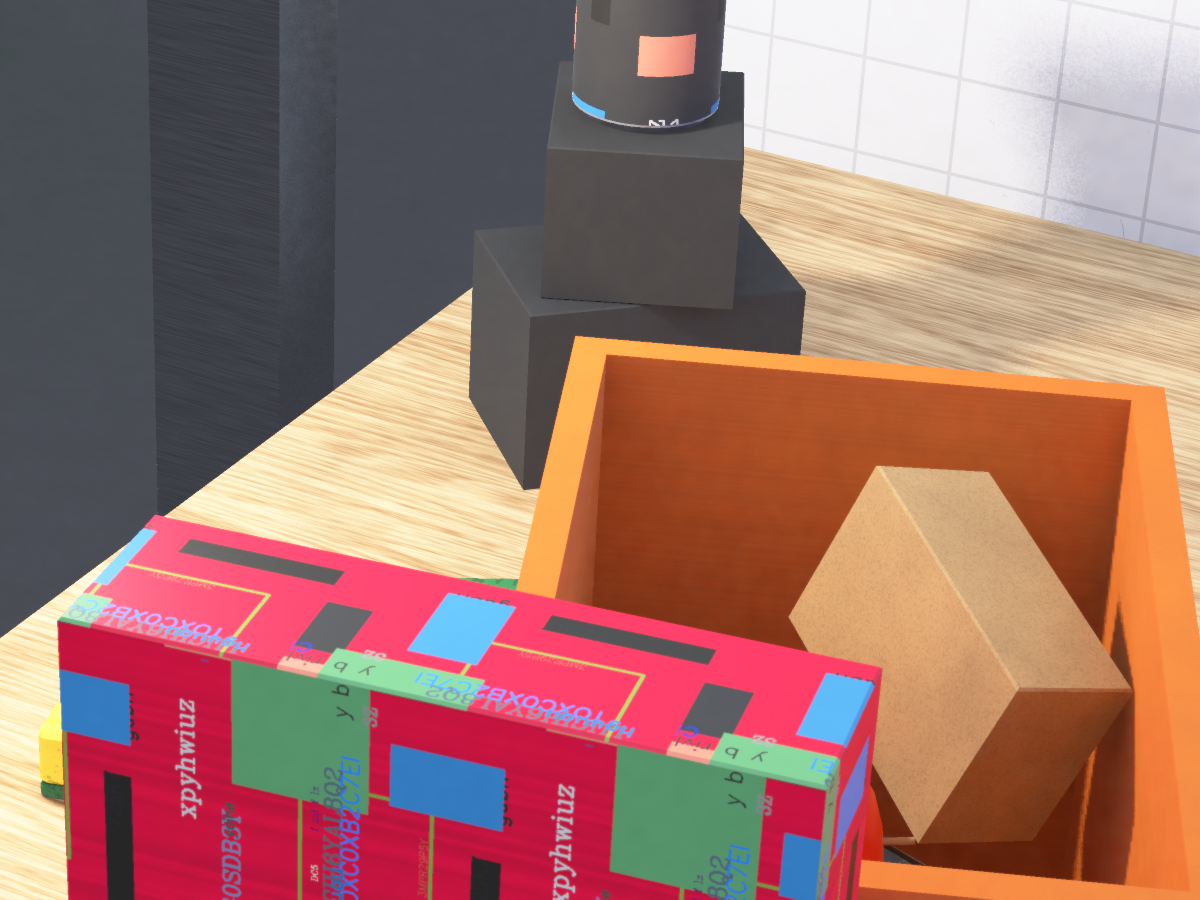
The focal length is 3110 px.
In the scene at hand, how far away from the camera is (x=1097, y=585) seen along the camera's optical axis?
1.07m

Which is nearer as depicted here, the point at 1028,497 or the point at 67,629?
the point at 67,629

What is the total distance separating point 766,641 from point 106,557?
5.128ft

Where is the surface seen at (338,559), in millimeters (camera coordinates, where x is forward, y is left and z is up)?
(755, 63, -27)

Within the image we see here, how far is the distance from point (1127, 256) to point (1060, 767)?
0.75 metres

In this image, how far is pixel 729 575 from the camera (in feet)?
3.57

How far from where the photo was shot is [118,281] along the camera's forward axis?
10.018 feet

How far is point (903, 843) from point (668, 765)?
0.30 meters

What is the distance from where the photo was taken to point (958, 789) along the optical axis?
37.74 inches

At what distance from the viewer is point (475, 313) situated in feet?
4.80

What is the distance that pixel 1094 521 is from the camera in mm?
1064

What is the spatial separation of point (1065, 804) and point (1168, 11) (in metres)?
0.64

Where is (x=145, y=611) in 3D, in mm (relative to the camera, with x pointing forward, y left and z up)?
(729, 107, -38)

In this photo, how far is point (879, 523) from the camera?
99.6 cm

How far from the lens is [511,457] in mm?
1428

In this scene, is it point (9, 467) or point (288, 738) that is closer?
point (288, 738)

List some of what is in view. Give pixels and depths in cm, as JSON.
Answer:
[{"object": "box", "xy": [643, 206], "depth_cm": 136.5}]

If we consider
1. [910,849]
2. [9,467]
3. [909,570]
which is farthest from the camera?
[9,467]
